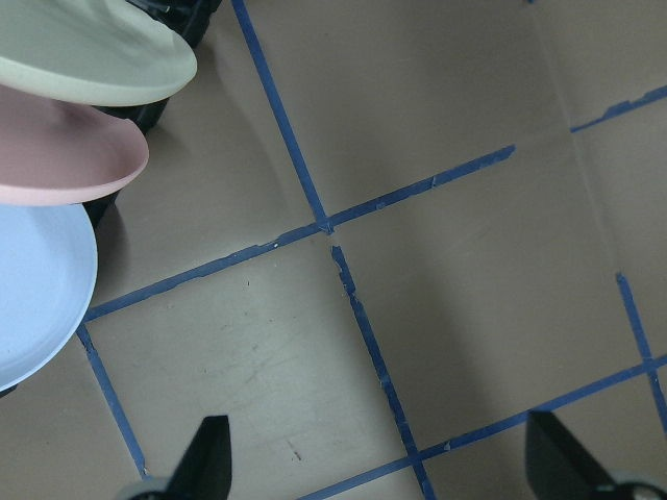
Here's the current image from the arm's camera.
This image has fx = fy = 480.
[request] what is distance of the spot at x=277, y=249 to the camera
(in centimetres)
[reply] 43.5
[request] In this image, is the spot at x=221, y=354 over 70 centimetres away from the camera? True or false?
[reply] False.
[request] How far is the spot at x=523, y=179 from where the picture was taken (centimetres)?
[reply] 43.8
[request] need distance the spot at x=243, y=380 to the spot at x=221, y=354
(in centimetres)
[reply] 3.2
